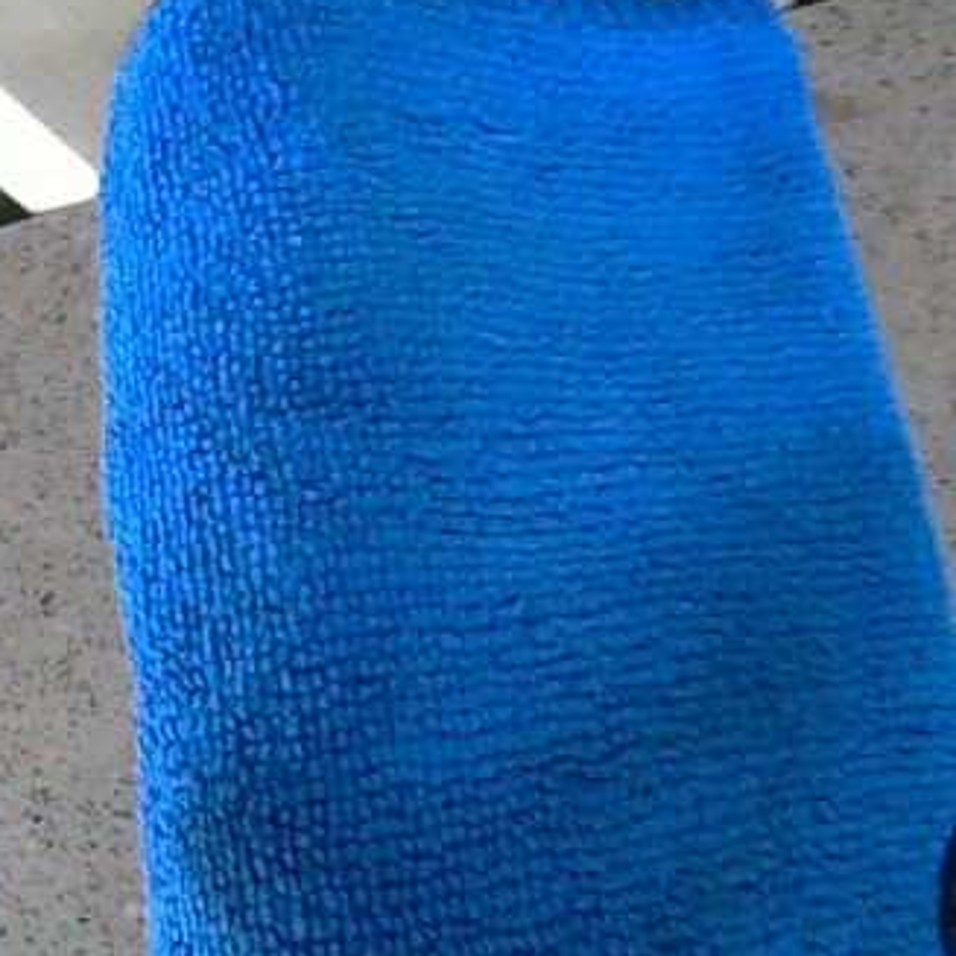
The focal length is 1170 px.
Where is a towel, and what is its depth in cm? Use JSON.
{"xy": [524, 653], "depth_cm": 12.0}
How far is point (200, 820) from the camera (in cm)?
11.3
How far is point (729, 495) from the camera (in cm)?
13.4
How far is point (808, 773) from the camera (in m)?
0.12
